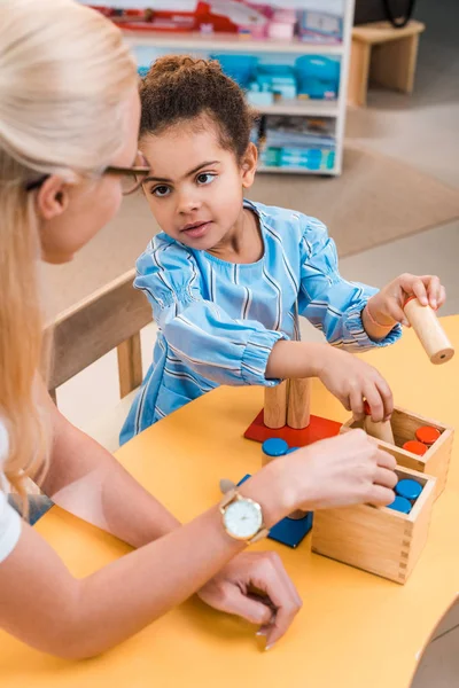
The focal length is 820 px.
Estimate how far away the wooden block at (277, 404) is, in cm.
127.1
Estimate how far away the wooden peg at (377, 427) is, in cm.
114.2
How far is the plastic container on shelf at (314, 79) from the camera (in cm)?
389.8
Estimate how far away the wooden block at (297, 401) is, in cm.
126.5
